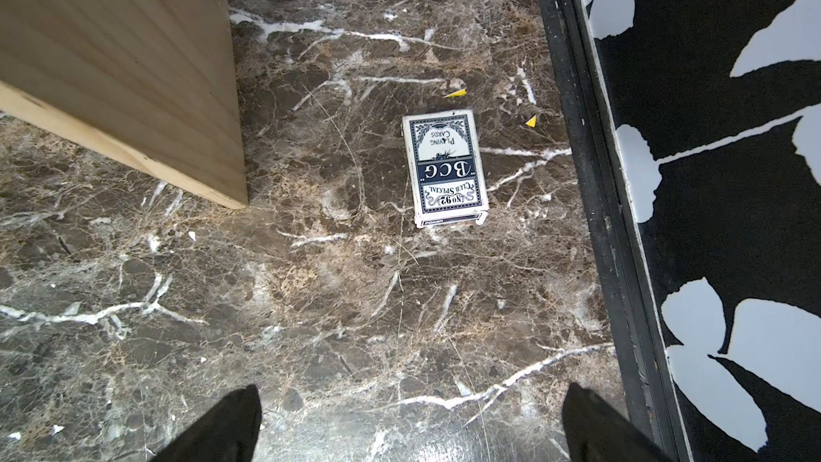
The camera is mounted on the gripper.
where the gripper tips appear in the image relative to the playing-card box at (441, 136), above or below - below
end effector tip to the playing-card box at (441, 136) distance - 23cm
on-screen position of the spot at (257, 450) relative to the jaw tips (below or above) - below
